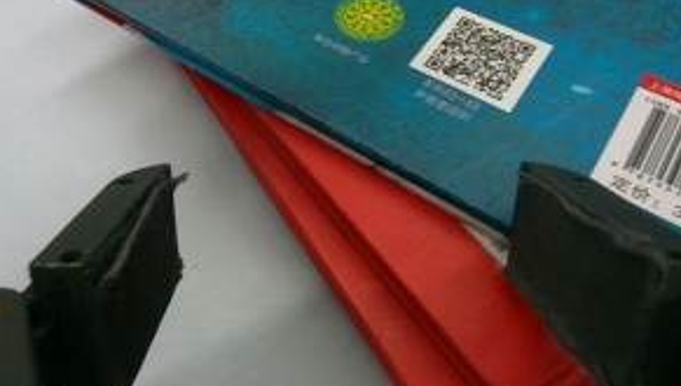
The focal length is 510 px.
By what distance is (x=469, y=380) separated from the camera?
115mm

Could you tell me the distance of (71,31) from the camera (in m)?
0.19

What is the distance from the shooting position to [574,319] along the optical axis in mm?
83

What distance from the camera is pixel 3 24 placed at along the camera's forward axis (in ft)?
0.63

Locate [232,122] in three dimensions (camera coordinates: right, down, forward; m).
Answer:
(-0.033, -0.022, 0.153)

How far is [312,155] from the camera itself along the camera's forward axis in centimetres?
13.7

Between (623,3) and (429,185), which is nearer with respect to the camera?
(429,185)

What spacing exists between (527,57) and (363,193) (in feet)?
0.19

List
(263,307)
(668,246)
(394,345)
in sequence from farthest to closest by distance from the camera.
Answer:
(263,307) > (394,345) > (668,246)

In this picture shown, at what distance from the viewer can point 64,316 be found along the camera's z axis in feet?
0.21

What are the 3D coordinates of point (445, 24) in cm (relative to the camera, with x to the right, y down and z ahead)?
(3.0, -4.9, 14.7)

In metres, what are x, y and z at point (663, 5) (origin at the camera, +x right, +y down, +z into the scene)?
(0.091, -0.053, 0.147)

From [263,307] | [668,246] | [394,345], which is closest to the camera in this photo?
[668,246]

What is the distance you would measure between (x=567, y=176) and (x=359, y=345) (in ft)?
0.25

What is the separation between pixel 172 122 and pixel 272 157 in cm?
5.0

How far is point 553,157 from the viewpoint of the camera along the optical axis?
0.12 metres

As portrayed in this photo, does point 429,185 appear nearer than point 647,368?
No

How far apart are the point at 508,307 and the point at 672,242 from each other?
37 mm

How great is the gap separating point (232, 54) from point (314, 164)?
43 millimetres

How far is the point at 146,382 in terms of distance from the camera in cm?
13.5

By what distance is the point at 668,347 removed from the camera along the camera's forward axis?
2.80 inches
